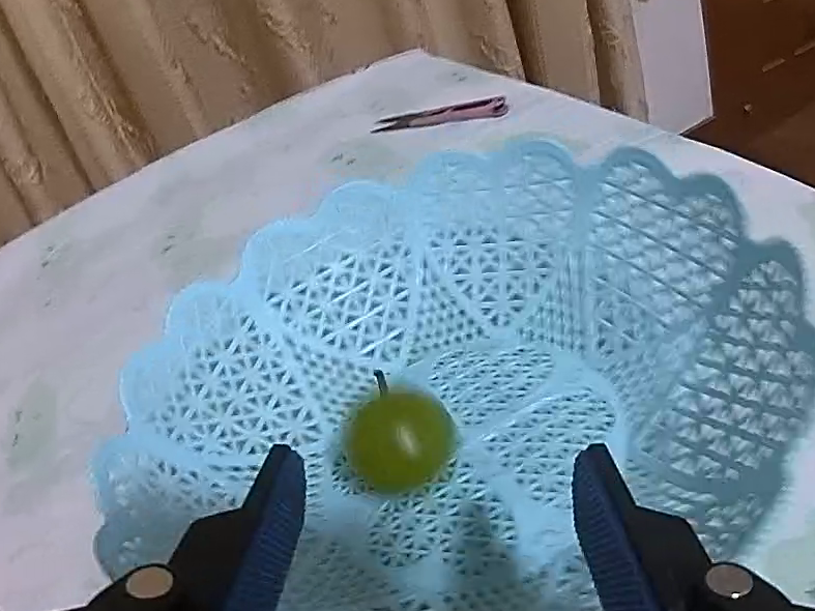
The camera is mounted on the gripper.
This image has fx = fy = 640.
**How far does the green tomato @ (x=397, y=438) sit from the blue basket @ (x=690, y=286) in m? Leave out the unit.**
0.106

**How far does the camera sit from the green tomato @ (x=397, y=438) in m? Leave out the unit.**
0.181

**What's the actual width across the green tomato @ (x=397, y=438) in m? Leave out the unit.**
0.034

